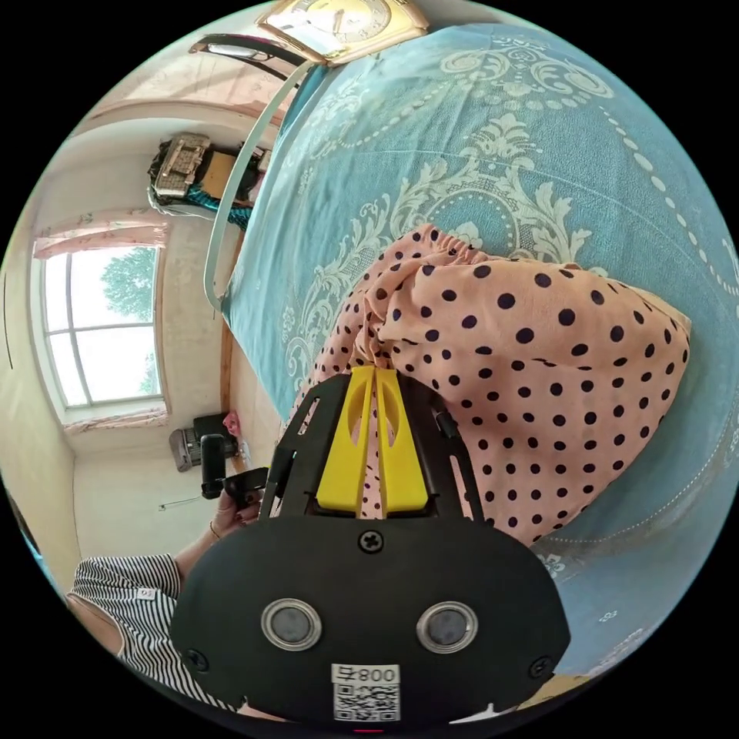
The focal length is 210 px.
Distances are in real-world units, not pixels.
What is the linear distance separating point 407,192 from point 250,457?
4.074 meters

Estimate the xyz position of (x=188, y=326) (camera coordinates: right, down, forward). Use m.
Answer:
(-2.924, -0.798, 2.644)

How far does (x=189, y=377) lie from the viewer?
3072 mm

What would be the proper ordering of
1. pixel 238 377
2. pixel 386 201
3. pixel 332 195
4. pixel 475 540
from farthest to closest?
pixel 238 377, pixel 332 195, pixel 386 201, pixel 475 540

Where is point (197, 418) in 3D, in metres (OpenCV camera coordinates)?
(-3.577, 0.864, 3.501)

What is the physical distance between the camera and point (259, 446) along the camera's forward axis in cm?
282.0

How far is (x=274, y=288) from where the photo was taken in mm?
452

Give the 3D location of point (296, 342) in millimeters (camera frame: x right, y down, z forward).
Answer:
(-138, -62, 376)

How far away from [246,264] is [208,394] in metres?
4.100

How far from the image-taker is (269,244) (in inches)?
18.49

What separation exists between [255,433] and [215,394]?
1.623 metres

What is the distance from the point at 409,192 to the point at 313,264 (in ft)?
0.691

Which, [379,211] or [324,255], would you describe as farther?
[324,255]

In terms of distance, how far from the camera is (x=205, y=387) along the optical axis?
339.3cm

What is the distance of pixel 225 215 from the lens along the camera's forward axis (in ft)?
1.647

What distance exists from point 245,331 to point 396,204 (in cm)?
56.2

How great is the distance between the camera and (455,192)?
0.545 ft

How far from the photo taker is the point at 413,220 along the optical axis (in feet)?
0.682

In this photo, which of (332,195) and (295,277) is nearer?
(332,195)

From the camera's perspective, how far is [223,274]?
2.532m

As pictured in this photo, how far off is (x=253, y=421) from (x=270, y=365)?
2.905m

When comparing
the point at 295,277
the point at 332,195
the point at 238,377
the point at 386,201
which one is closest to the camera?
the point at 386,201
